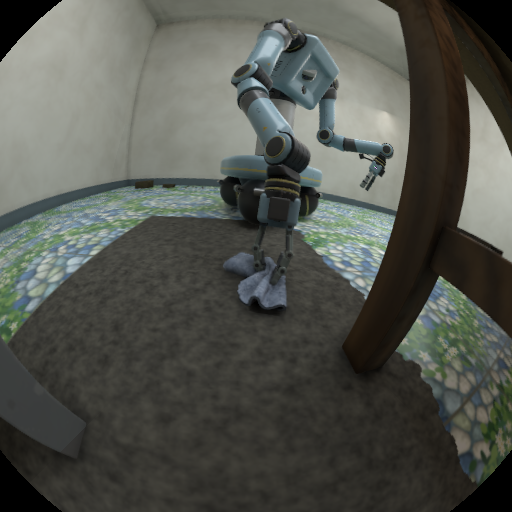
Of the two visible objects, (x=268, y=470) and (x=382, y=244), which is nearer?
(x=268, y=470)

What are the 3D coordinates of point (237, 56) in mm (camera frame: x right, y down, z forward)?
(-222, -2396, 1427)

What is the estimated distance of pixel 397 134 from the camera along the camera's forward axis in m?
1.956

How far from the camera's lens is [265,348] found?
220 millimetres

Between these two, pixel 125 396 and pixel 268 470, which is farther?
pixel 125 396

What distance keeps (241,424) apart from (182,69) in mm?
2856

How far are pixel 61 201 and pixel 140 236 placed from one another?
4.188 ft

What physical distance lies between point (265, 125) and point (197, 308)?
0.340 m

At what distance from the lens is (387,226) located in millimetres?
1282

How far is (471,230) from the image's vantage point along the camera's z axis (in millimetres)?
1299

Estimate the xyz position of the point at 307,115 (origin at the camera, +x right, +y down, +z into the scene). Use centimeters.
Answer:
(62.1, -169.5, 184.9)

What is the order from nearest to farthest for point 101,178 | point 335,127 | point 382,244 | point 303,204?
point 382,244
point 303,204
point 101,178
point 335,127

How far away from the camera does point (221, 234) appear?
587 mm

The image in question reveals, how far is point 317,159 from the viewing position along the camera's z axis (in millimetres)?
2100

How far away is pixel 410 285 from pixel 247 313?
0.217 metres

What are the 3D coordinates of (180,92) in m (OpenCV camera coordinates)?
(-0.886, -1.919, 1.574)

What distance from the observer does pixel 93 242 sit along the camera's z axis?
425 mm

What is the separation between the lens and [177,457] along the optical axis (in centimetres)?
8.6

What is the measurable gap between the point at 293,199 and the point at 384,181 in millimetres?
2876

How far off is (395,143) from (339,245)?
2809 mm

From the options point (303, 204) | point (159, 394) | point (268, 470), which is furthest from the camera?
point (303, 204)

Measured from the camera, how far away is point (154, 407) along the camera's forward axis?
0.126 m

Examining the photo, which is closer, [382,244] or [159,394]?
[159,394]
